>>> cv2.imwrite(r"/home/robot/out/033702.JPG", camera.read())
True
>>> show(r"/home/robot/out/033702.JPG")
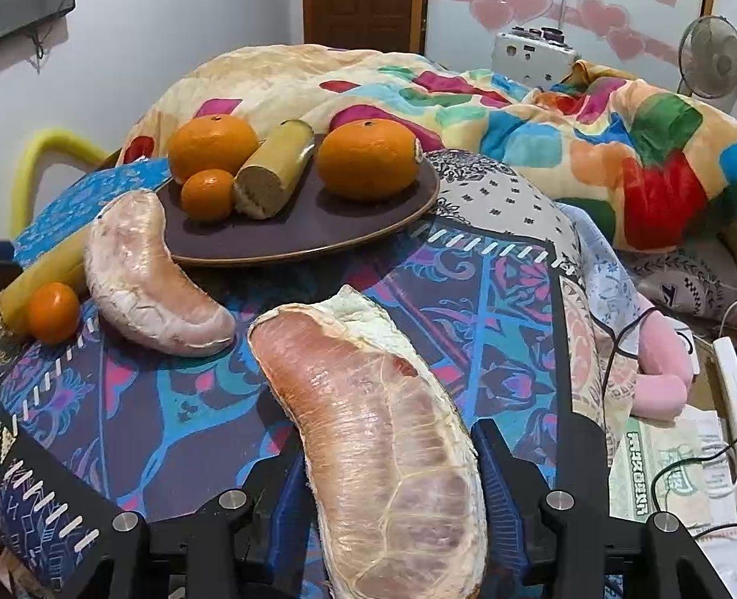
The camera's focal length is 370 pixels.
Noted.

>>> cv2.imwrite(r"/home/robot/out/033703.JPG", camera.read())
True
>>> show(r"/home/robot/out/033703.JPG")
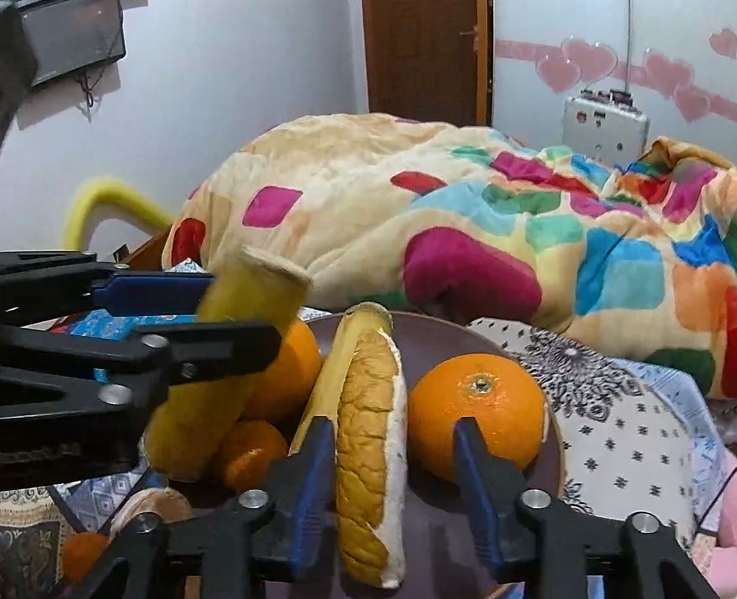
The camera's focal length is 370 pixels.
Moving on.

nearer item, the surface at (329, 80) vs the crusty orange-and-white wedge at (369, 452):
crusty orange-and-white wedge at (369, 452)
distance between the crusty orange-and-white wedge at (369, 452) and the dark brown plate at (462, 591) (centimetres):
6.6
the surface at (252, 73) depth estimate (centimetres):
156.0
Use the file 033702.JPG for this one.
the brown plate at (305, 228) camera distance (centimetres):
20.9
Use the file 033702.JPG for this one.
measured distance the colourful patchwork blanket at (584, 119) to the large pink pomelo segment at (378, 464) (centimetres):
81.7
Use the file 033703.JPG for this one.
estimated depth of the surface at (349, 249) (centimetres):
45.0
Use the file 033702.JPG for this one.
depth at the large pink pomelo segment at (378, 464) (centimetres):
8.6
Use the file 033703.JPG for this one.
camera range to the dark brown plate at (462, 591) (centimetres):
10.3
